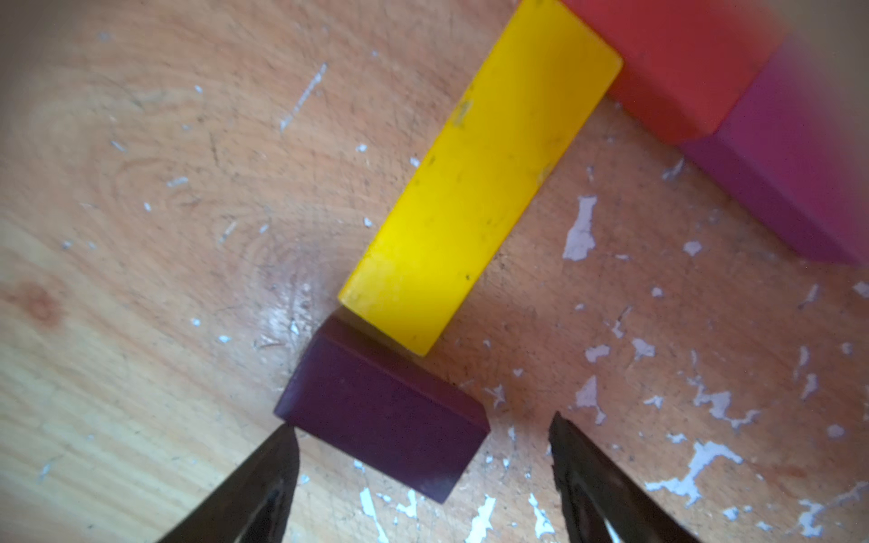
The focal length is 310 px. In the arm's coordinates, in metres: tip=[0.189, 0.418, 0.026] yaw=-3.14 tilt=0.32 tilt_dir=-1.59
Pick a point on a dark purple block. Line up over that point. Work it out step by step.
Dark purple block: pixel (360, 397)
Spot straight below the gripper: (427, 440)
Error right in the image ≈ -0.020 m
Error up in the image ≈ 0.014 m
Image right, in the arm's axes = (cos(yaw), sin(yaw)) = (cos(-3.14), sin(-3.14)) = (-1.000, -0.002)
Image up, in the arm's axes = (-sin(yaw), cos(yaw)) = (0.002, -1.000)
Move = error right × image right + error up × image up = -0.020 × (-1.000, -0.002) + 0.014 × (0.002, -1.000) = (0.020, -0.014) m
New position = tip + move = (0.189, 0.418) + (0.020, -0.014) = (0.209, 0.404) m
Distance to move = √(0.020² + (-0.014)²) = 0.024 m
Lined up before the move (within 0.02 m)? 0.024 ≥ 0.02, so no
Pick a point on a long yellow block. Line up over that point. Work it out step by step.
Long yellow block: pixel (550, 69)
Spot straight below the gripper: (427, 440)
Error right in the image ≈ 0.031 m
Error up in the image ≈ 0.101 m
Image right, in the arm's axes = (cos(yaw), sin(yaw)) = (cos(-3.14), sin(-3.14)) = (-1.000, -0.002)
Image up, in the arm's axes = (-sin(yaw), cos(yaw)) = (0.002, -1.000)
Move = error right × image right + error up × image up = 0.031 × (-1.000, -0.002) + 0.101 × (0.002, -1.000) = (-0.031, -0.101) m
New position = tip + move = (0.189, 0.418) + (-0.031, -0.101) = (0.158, 0.317) m
Distance to move = √((-0.031)² + (-0.101)²) = 0.106 m
Lined up before the move (within 0.02 m)? 0.106 ≥ 0.02, so no
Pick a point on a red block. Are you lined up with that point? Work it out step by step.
Red block: pixel (695, 50)
Spot straight below the gripper: (427, 440)
Error right in the image ≈ 0.068 m
Error up in the image ≈ 0.105 m
Image right, in the arm's axes = (cos(yaw), sin(yaw)) = (cos(-3.14), sin(-3.14)) = (-1.000, -0.002)
Image up, in the arm's axes = (-sin(yaw), cos(yaw)) = (0.002, -1.000)
Move = error right × image right + error up × image up = 0.068 × (-1.000, -0.002) + 0.105 × (0.002, -1.000) = (-0.068, -0.105) m
New position = tip + move = (0.189, 0.418) + (-0.068, -0.105) = (0.121, 0.313) m
Distance to move = √((-0.068)² + (-0.105)²) = 0.125 m
Lined up (within 0.02 m)? 0.125 ≥ 0.02, so no
